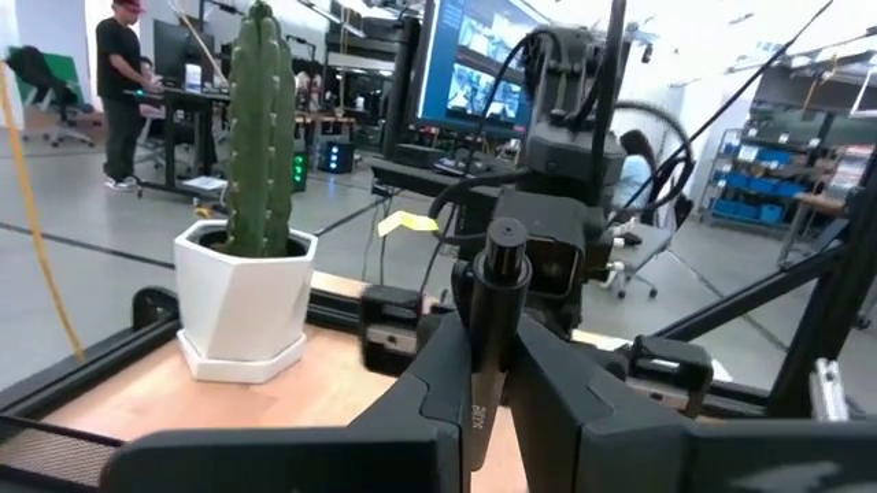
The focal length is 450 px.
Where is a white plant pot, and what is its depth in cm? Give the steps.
Position in the image: (244, 295)
Edge pixels: (179, 296), (306, 311)
Size in pixels = √((306 − 179)² + (311 − 296)²) = 128 px
True size ≈ 12.5 cm
Depth = focal length × true size / size in pixels = 450 × 12.5 / 128 = 43.9 cm
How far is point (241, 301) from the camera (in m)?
0.420
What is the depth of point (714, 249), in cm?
502.9
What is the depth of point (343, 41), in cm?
505.5
